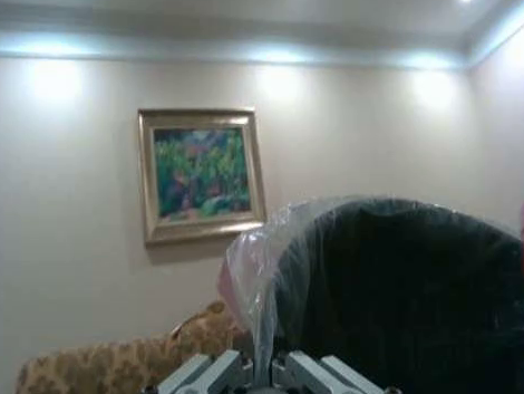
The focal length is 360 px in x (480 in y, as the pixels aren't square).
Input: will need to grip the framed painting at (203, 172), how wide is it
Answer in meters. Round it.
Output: About 0.76 meters, judging by the image.
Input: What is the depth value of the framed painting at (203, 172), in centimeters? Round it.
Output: About 234 centimeters.
